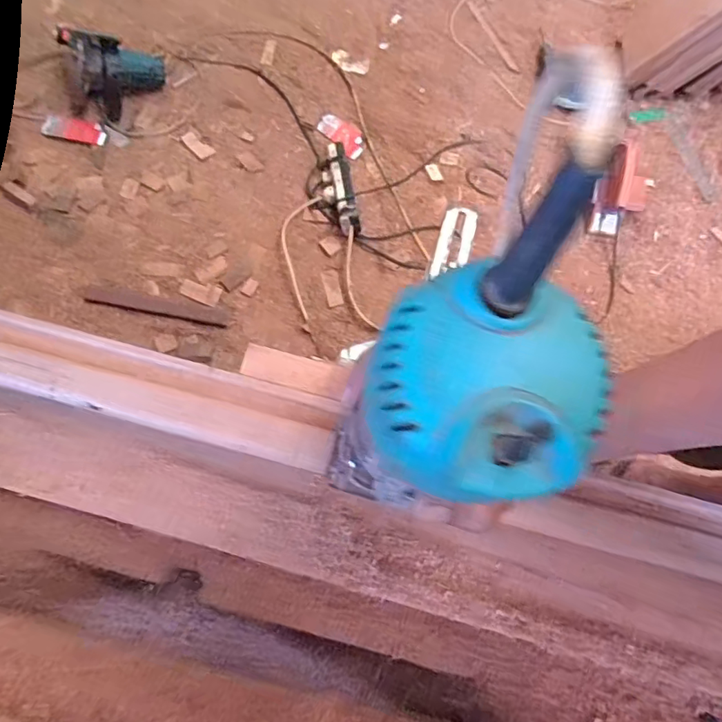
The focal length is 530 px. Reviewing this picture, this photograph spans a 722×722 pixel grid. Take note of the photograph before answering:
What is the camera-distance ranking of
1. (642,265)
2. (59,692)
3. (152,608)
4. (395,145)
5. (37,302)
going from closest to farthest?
(59,692) < (152,608) < (37,302) < (642,265) < (395,145)

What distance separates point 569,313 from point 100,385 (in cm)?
30.7

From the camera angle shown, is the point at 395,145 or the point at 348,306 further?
the point at 395,145

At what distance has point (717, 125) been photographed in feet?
5.211

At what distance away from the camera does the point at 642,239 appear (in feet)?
4.473

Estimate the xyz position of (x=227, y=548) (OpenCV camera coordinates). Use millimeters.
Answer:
(-97, 136, 385)

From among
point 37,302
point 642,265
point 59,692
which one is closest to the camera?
point 59,692

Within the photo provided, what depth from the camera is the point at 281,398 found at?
1.169 feet

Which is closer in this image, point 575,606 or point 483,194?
point 575,606

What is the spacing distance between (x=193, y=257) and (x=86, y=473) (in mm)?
966

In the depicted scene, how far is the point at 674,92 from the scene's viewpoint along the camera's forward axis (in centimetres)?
159.1

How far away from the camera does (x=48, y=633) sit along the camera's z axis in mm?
390

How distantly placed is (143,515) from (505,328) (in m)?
0.333

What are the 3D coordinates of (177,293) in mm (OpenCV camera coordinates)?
(-428, -158, 1238)

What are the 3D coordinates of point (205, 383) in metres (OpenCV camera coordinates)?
(-0.104, 0.015, 0.354)

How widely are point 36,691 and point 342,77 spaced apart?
1.611 m

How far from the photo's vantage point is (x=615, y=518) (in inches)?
13.87

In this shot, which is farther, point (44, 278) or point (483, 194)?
point (483, 194)

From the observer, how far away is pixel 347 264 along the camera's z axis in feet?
4.207

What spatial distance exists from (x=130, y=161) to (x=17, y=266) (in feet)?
1.322

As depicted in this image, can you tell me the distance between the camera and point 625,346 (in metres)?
1.261

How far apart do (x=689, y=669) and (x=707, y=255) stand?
1300 mm

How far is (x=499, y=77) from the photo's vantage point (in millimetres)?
1604
